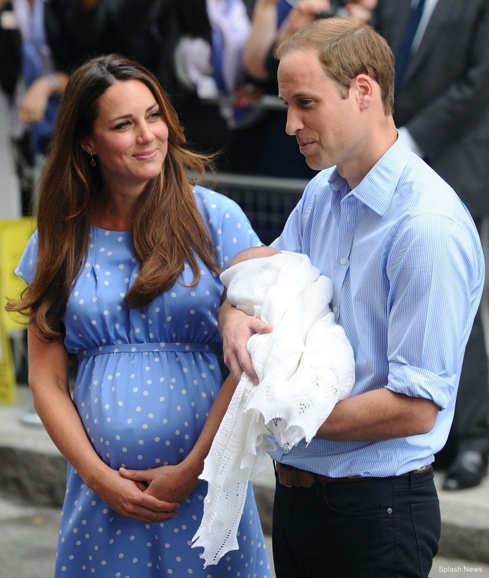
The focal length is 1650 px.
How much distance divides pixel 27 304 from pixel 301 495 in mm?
1161

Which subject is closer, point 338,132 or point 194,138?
point 338,132

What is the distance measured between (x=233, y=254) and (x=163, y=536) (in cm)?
83

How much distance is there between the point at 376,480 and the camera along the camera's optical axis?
3.80m

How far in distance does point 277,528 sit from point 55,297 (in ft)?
3.26

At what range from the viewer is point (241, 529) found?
471 centimetres

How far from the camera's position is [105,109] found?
463 centimetres

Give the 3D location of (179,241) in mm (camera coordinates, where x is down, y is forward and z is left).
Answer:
(-135, 4703, 186)

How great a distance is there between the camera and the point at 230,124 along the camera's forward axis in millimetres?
8742

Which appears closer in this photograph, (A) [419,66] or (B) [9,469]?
(A) [419,66]

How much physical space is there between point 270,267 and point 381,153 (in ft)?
1.43

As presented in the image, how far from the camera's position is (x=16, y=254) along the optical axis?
9703mm

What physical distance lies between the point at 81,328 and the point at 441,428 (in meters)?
1.27

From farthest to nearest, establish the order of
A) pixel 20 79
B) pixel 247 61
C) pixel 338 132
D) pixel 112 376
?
1. pixel 20 79
2. pixel 247 61
3. pixel 112 376
4. pixel 338 132

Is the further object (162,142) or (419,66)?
(419,66)

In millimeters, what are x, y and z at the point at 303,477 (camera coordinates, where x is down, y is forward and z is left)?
(456, 3992, -144)

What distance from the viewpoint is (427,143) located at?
24.3 ft

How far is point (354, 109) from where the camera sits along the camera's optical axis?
3.59 m

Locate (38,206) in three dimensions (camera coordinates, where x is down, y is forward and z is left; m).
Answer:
(-0.25, 4.96, 0.62)

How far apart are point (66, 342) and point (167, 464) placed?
53cm

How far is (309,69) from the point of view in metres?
3.57

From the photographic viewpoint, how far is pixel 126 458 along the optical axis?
4574mm

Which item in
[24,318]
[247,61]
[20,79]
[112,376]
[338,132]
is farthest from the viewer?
[20,79]
